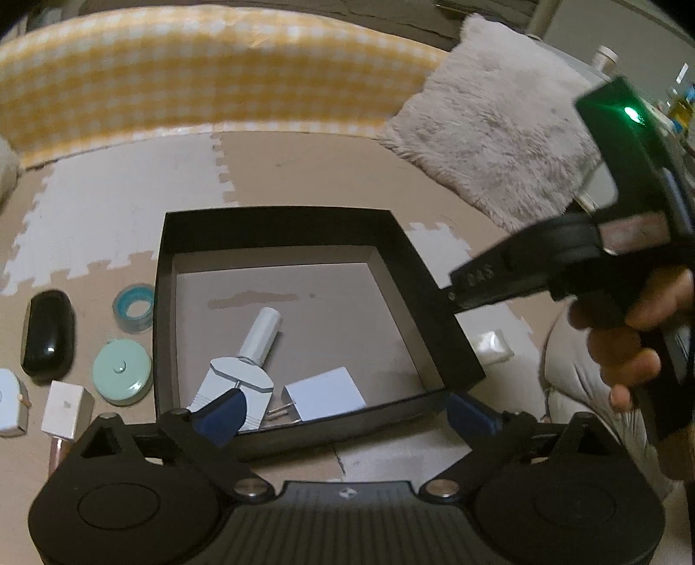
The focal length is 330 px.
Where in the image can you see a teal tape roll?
(133, 301)

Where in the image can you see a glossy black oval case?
[47, 332]

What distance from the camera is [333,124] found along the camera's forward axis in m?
0.532

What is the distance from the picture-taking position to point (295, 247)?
0.947 ft

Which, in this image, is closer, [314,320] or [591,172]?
[314,320]

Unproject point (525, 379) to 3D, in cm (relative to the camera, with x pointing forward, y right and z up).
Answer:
(30.3, 19.1, -6.7)

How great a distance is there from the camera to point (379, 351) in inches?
10.68

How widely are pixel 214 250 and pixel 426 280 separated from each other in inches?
7.02

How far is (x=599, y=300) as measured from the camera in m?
0.115

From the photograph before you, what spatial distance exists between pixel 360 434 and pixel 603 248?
18.5 cm

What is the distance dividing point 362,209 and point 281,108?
346 mm

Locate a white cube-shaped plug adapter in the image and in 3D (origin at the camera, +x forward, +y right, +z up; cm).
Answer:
[323, 393], at (20.9, -1.5, -5.0)

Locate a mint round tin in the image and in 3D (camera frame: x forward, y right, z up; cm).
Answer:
(121, 371), at (18.6, -15.7, -3.8)

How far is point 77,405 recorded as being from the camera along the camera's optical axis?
154 mm

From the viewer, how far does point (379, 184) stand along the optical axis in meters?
0.458

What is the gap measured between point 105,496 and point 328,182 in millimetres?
440

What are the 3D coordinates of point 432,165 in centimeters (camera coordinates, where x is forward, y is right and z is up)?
(51.0, 15.2, 26.4)

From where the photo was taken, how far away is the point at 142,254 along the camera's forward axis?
0.874 feet

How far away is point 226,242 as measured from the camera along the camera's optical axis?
0.842 feet

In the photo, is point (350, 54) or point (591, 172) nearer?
point (350, 54)

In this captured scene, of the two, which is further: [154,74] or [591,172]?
[591,172]

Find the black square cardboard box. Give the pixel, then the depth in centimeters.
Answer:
[278, 226], 26.2 centimeters
